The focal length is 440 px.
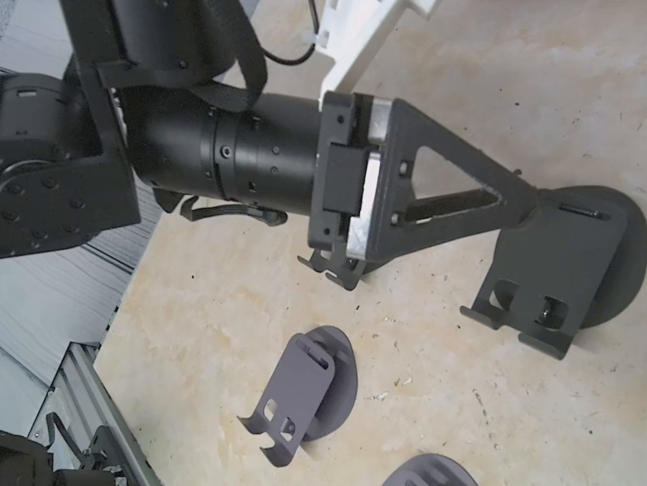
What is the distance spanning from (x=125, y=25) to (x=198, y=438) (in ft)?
1.098

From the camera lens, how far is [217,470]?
1.214ft

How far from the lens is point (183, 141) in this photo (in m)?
0.210

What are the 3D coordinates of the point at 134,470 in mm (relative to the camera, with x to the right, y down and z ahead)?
(-196, 221, 444)

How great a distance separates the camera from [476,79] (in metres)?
0.336

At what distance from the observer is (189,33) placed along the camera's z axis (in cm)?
18.7

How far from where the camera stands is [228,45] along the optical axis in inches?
7.73

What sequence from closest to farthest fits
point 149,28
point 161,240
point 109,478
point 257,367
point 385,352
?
point 149,28
point 385,352
point 257,367
point 109,478
point 161,240

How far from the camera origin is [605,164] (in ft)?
0.822

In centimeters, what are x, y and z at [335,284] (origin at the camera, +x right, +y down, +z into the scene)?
(1.1, 3.4, 35.6)

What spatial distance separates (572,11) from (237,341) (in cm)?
35.8

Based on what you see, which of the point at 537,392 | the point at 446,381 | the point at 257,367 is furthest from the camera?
the point at 257,367

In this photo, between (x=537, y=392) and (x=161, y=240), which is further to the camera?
(x=161, y=240)

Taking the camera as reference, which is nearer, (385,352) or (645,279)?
(645,279)

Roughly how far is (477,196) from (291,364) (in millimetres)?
194

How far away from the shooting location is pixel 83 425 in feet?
1.781

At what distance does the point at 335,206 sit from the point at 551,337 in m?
0.134

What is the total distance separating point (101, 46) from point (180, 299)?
1.169 feet

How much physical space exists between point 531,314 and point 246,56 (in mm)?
186

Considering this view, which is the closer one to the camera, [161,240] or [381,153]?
[381,153]

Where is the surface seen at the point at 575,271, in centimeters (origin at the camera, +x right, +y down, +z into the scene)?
(13.3, 1.5, 22.4)

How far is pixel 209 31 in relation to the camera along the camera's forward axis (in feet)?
0.626

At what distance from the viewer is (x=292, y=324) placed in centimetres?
37.3
